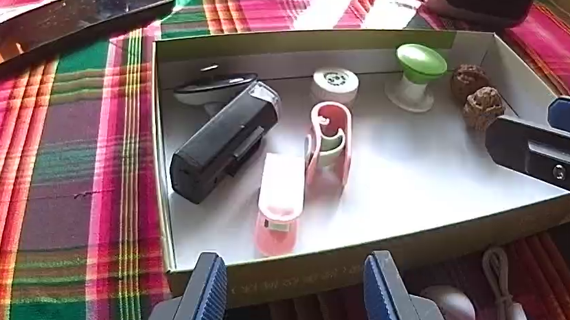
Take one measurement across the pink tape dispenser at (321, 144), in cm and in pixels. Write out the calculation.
Real size: about 2.3 cm
Opposite edges: (305, 144), (351, 144)
Size in the image = 351 - 305 = 46 px
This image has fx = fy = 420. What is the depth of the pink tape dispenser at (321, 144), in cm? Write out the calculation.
Distance = focal length * real size / size in the image = 420 * 2.3 / 46 = 21.0 cm
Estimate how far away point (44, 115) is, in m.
0.224
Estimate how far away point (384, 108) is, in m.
0.257
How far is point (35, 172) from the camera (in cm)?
19.5
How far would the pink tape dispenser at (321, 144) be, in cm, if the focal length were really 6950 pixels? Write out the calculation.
Distance = focal length * real size / size in the image = 6950 * 2.3 / 46 = 347.5 cm
